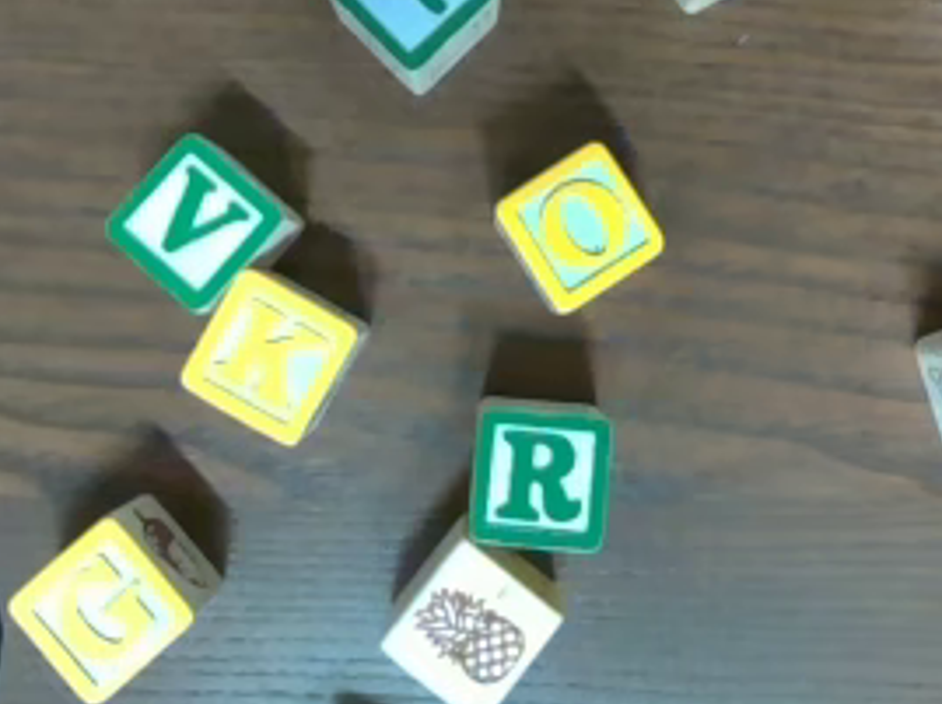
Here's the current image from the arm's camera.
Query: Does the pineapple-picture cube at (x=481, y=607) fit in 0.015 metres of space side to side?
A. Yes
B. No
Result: B.
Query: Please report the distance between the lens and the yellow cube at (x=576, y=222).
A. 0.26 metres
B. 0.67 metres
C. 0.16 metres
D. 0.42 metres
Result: A.
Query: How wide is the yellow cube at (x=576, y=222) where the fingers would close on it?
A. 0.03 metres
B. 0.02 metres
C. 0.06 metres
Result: A.
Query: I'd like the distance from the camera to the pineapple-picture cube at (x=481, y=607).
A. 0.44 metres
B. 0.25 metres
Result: B.
